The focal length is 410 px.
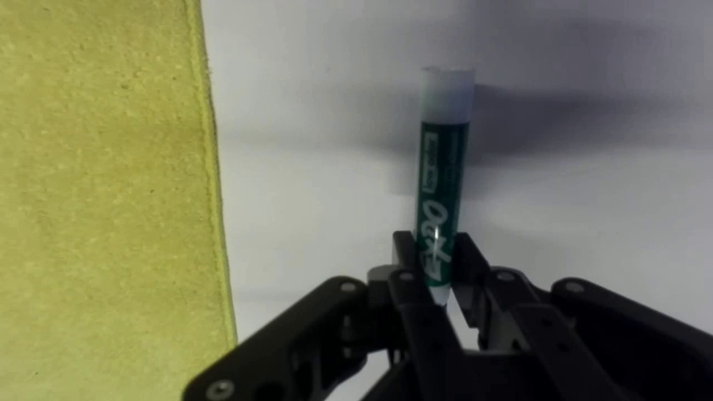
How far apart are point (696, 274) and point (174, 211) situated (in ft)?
0.90

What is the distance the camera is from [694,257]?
210mm

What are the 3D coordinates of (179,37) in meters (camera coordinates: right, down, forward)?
(-0.077, -0.072, 0.177)

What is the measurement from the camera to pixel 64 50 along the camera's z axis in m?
0.18

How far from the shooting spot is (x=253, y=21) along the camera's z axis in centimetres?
17.4

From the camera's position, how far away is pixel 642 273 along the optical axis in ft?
0.71

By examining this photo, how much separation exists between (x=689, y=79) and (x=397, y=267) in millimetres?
152

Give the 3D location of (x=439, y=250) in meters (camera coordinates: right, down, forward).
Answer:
(0.031, 0.018, 0.155)

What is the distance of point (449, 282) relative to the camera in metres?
0.16

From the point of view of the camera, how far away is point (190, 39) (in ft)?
0.58

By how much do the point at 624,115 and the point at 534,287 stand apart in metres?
0.10

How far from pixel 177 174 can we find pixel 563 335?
181 mm

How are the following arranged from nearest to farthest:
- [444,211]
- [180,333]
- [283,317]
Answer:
[283,317] → [444,211] → [180,333]

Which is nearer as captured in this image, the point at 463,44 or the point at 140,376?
the point at 463,44

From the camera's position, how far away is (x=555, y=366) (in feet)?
0.27

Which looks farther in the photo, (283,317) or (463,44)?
(463,44)

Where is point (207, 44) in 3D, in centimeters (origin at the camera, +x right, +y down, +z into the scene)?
(-6.6, -6.9, 18.0)

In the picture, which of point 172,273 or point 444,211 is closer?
point 444,211

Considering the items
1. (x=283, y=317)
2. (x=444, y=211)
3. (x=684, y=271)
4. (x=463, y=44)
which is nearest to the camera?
(x=283, y=317)

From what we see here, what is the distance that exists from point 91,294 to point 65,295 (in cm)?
1.7

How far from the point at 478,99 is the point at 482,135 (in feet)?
0.06

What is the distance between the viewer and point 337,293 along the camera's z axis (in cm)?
11.6

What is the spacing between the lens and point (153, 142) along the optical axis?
198 millimetres
